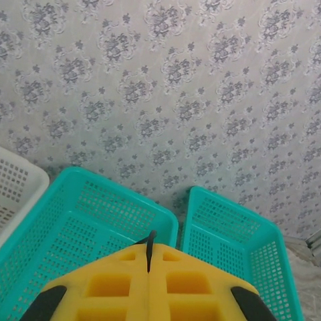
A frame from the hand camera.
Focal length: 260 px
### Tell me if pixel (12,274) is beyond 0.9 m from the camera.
no

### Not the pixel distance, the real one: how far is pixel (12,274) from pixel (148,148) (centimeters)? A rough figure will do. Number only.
34

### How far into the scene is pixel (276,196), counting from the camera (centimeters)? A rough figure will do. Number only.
75

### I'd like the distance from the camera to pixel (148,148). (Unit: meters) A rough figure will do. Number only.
0.58

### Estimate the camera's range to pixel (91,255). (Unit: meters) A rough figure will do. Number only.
0.53

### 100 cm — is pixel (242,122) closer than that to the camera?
yes

